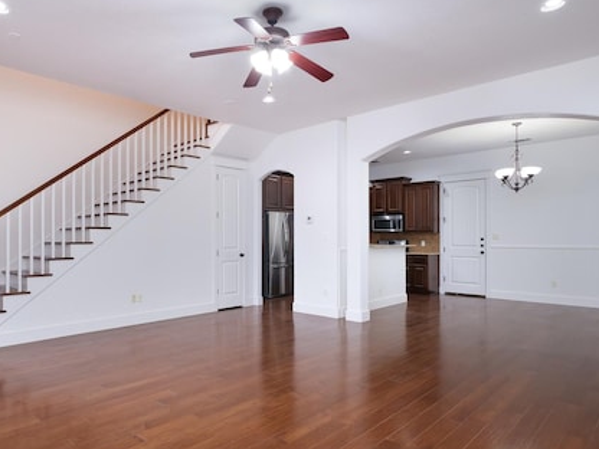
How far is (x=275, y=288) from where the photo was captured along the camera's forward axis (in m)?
8.05

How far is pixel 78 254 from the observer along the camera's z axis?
495cm

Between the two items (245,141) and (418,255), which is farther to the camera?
(418,255)

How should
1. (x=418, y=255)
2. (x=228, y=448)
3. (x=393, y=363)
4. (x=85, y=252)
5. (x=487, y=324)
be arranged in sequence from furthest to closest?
(x=418, y=255)
(x=487, y=324)
(x=85, y=252)
(x=393, y=363)
(x=228, y=448)

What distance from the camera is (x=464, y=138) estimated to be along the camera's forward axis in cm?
786

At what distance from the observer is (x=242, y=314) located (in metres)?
6.51

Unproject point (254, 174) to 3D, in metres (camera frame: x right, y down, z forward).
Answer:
(-0.88, -0.91, 7.55)

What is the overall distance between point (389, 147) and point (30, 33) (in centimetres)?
447

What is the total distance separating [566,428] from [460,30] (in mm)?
3085

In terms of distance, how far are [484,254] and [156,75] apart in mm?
7379

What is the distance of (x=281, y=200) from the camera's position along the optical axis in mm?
8253

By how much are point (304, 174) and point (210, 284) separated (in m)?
2.40

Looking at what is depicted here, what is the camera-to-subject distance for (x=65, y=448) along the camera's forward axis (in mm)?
2191

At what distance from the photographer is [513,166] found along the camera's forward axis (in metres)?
8.71

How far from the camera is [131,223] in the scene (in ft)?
18.3

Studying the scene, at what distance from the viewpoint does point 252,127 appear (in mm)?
6598

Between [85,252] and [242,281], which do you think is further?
[242,281]

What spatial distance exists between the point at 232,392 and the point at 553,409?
234cm

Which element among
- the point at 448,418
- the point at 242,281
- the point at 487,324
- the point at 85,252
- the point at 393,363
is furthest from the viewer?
the point at 242,281

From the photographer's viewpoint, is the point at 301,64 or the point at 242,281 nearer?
the point at 301,64

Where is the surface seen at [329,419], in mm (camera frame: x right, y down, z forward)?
(183, 1331, 2794)

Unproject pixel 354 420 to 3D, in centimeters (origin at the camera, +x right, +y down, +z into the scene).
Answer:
(35, 133, 279)

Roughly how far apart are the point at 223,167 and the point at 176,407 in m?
4.80
